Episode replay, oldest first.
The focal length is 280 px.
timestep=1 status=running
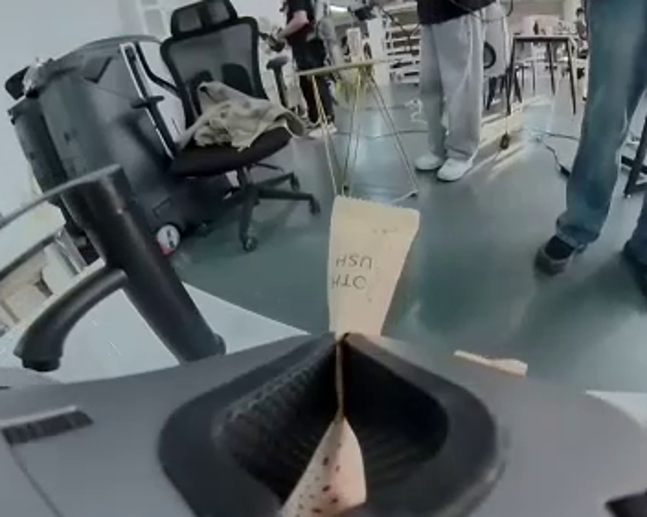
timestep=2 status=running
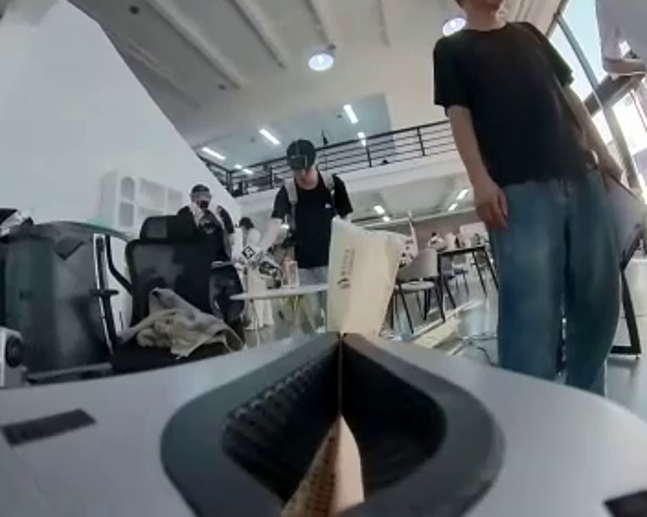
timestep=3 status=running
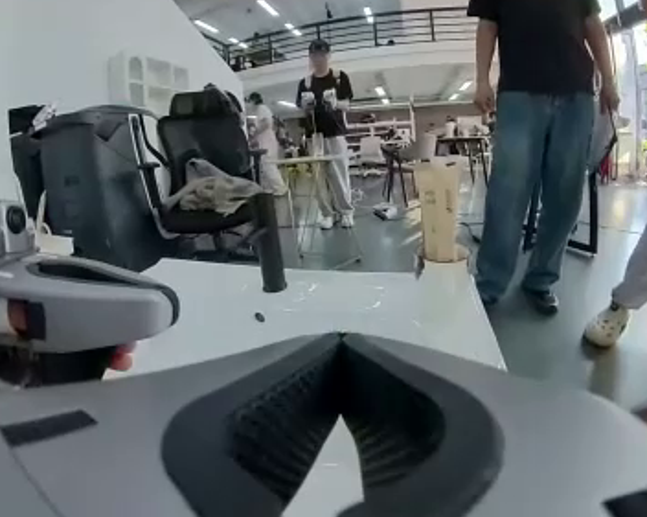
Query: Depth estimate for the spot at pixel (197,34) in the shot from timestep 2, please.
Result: 4.30 m
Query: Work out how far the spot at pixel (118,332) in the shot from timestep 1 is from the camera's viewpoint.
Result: 0.30 m
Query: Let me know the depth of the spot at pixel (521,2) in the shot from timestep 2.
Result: 2.70 m
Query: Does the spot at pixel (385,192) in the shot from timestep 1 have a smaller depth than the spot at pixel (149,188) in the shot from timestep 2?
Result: yep
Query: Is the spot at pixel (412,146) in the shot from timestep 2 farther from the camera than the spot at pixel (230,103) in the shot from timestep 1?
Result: yep
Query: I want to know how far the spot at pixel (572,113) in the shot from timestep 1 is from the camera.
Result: 1.69 m
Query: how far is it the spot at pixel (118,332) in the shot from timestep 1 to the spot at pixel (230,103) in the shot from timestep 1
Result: 1.16 m
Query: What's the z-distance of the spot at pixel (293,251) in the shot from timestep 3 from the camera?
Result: 1.99 m
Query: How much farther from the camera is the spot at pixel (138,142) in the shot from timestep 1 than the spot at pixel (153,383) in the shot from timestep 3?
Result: 1.03 m
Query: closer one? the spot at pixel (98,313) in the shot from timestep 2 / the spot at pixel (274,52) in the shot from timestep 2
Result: the spot at pixel (98,313) in the shot from timestep 2
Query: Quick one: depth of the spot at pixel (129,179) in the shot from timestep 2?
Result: 2.55 m
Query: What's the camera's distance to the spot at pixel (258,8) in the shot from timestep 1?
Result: 2.73 m
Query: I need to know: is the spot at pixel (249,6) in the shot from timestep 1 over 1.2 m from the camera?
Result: yep
